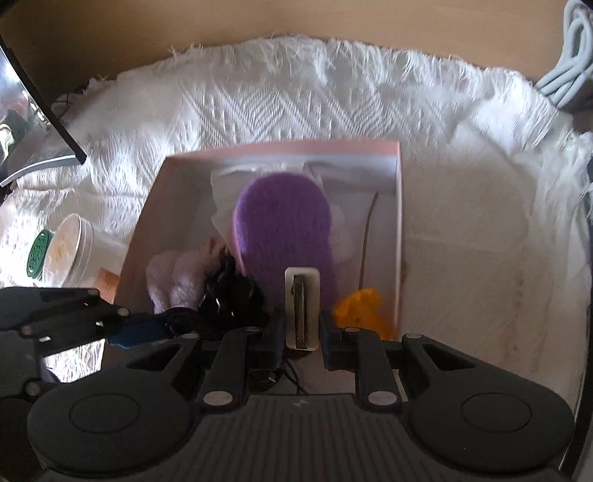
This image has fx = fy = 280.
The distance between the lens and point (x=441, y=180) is 219 mm.
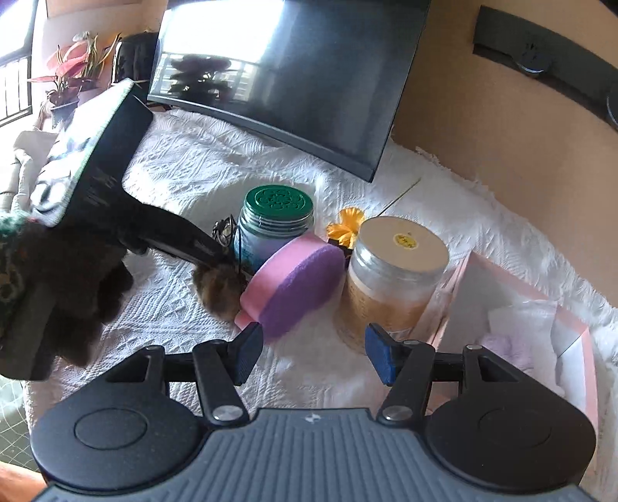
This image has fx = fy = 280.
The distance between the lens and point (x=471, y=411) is 50 mm.
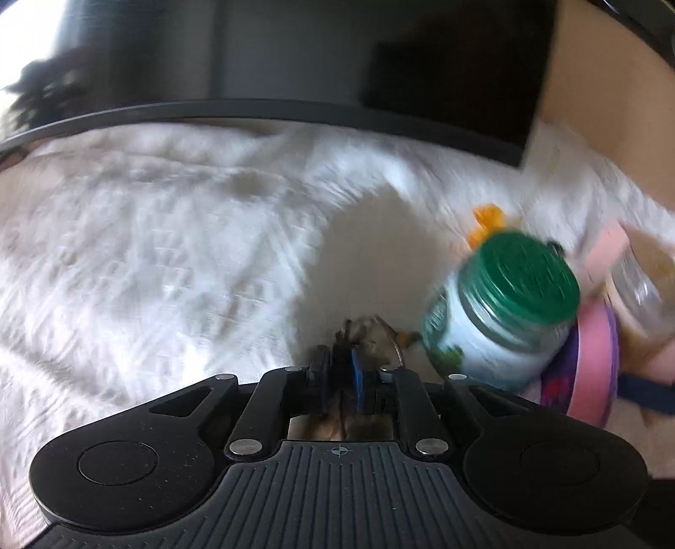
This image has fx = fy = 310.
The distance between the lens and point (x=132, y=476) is 43 mm.
